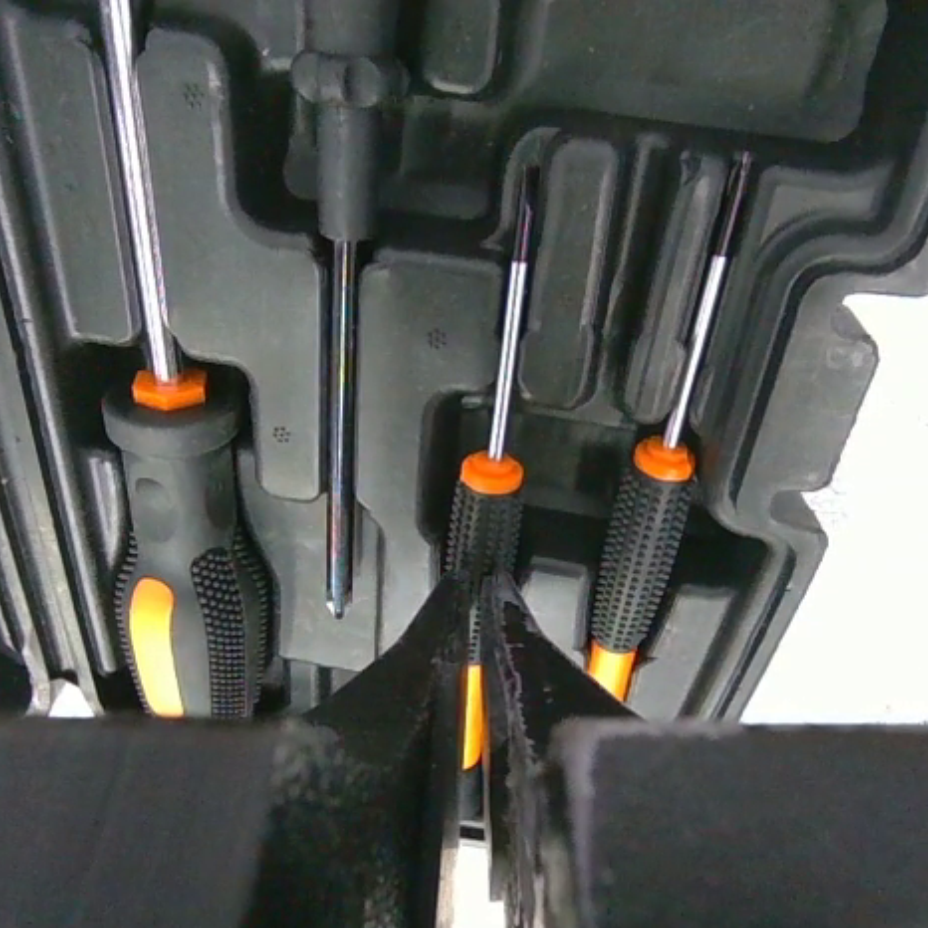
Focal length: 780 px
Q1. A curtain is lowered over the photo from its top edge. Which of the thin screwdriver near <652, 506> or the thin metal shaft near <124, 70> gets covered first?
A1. The thin metal shaft

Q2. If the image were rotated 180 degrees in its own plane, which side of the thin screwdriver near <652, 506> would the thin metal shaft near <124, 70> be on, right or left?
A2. Right

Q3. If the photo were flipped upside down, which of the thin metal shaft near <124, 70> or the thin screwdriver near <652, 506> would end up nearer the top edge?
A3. The thin screwdriver

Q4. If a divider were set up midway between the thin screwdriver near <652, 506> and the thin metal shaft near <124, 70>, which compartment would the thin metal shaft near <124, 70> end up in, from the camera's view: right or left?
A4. Left

